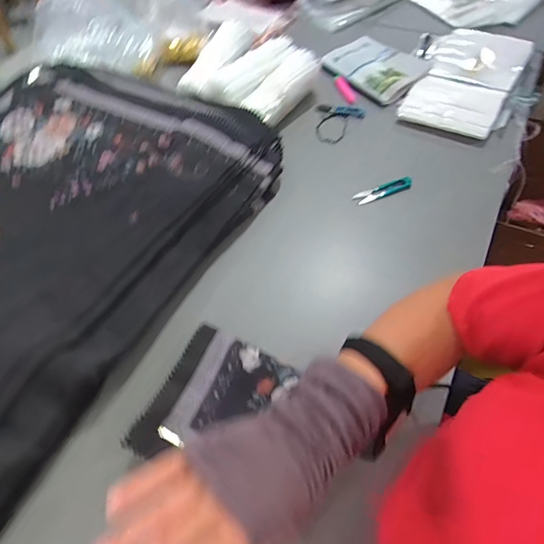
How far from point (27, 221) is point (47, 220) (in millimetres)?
31

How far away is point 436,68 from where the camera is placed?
0.84m

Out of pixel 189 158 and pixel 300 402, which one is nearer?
pixel 300 402

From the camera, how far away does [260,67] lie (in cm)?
84.3

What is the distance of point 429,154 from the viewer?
764 mm

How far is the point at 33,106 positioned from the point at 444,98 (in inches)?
30.79

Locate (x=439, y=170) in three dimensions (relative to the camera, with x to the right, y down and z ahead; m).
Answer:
(0.313, -0.189, 0.761)

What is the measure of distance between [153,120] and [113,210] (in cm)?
21.0

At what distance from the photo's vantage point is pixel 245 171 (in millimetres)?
683

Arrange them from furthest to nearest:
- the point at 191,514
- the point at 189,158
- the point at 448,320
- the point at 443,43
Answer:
the point at 443,43 > the point at 189,158 > the point at 448,320 > the point at 191,514

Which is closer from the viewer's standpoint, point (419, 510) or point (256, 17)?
point (419, 510)

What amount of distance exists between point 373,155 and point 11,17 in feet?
7.88

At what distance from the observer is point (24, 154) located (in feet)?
2.32

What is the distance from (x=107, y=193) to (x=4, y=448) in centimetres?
37.1

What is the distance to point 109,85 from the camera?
31.95 inches

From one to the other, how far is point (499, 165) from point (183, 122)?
54.8 centimetres

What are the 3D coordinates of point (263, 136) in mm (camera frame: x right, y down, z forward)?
(-15, -243, 730)

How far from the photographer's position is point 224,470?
286 mm

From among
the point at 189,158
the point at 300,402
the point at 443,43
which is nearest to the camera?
the point at 300,402

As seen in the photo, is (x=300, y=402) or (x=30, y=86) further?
(x=30, y=86)

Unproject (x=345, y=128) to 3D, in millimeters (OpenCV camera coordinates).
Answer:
(143, -279, 795)

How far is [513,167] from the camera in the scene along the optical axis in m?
0.70

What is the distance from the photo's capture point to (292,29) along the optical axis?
3.430ft
